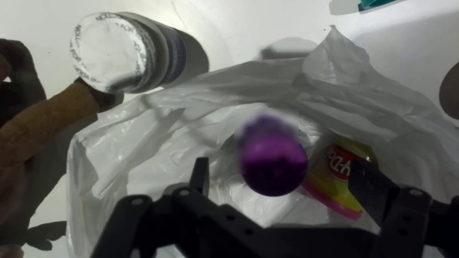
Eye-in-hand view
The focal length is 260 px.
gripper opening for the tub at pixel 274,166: 4.3 cm
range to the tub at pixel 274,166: 17.0 cm
